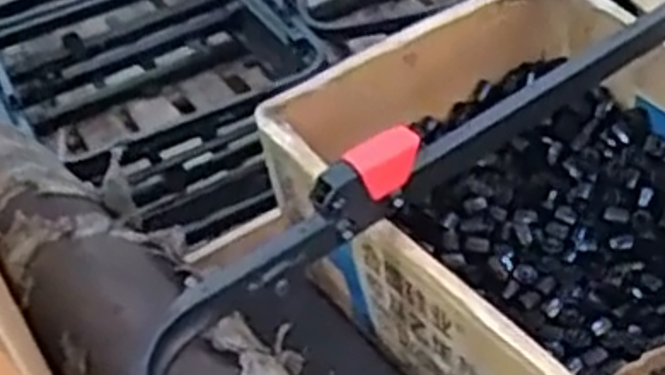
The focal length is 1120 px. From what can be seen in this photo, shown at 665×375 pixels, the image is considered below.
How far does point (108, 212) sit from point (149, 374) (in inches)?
9.75

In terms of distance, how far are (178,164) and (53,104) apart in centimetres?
47.5

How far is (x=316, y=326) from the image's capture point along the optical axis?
40.08 inches

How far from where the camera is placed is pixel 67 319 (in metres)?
0.832

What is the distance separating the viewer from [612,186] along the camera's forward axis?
980mm

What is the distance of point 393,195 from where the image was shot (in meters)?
0.804

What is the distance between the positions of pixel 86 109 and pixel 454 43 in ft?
4.362

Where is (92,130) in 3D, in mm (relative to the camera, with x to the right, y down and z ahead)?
(-445, -107, 2186)

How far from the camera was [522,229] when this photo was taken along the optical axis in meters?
0.996

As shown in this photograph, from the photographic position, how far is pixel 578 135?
41.29 inches

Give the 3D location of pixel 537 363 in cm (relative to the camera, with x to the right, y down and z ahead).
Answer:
(13.4, 11.5, 71.5)

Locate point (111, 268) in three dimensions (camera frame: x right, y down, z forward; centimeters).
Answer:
(-16.1, 6.0, 85.4)

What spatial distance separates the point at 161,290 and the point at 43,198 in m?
0.152

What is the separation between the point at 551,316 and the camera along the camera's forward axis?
0.920 metres

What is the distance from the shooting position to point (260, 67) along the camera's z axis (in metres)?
2.187

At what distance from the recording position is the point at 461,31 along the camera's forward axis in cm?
105.0

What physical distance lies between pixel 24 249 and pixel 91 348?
137mm
